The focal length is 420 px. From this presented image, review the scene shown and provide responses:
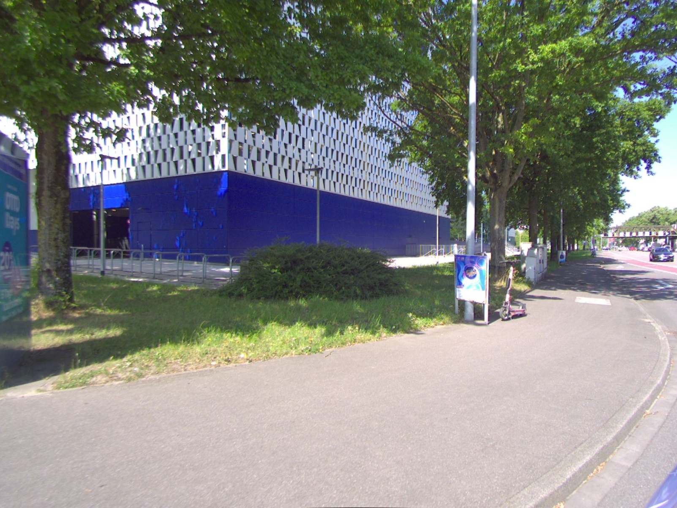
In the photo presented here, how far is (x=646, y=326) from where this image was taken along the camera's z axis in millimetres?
7669

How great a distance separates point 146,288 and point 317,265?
4.73 m

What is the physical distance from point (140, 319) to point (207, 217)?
52.4ft

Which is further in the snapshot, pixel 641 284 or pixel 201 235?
pixel 201 235

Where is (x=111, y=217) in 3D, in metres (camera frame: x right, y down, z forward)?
(-21.33, -3.32, 40.69)

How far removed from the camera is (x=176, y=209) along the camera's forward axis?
79.1 ft

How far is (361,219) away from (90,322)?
1117 inches

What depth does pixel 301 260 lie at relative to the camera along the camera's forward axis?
438 inches

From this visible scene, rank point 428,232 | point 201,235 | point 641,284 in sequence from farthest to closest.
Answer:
point 428,232 → point 201,235 → point 641,284

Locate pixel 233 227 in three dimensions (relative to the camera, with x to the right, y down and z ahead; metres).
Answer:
(-5.54, -1.33, 22.53)

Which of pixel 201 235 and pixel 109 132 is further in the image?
pixel 201 235

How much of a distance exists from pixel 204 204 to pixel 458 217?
1413cm

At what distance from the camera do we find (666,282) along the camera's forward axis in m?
18.1

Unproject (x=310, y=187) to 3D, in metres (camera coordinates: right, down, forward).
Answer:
(-1.84, -4.34, 28.43)

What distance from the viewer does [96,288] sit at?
38.4 ft

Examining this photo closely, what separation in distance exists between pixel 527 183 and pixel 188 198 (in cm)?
1880

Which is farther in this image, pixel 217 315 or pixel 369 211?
pixel 369 211

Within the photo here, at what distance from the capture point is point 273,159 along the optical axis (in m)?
25.0

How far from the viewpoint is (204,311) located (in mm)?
8353

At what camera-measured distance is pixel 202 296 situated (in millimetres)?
10988

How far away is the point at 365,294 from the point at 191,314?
4247 millimetres

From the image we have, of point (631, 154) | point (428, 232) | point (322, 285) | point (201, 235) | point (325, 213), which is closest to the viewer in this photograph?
point (322, 285)

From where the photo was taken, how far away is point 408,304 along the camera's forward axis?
9.09m
